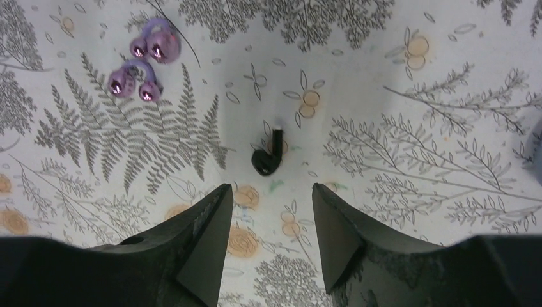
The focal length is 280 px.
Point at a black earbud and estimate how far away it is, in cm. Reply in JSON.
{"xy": [266, 161], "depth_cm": 17.5}
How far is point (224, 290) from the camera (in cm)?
22.7
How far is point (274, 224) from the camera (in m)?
0.197
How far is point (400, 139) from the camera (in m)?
0.160
